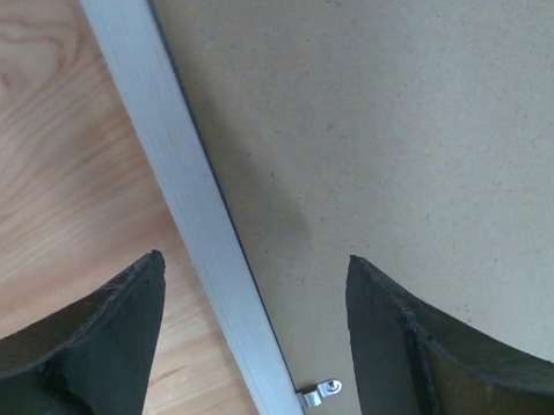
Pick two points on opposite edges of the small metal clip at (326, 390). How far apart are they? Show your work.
Physical span ≈ 1.9 cm
Edges: (300, 401), (341, 385)
Apparent span = √((341 − 300)² + (401 − 385)²) = 44 px
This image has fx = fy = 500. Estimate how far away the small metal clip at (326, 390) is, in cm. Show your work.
Depth = focal length × physical span ÷ apparent span = 500 × 1.9 ÷ 44 = 21.6 cm
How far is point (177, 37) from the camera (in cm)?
15.1
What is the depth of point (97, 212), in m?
0.17
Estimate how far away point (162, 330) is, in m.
0.20
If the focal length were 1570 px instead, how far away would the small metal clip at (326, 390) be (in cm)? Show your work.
Depth = focal length × physical span ÷ apparent span = 1570 × 1.9 ÷ 44 = 67.8 cm
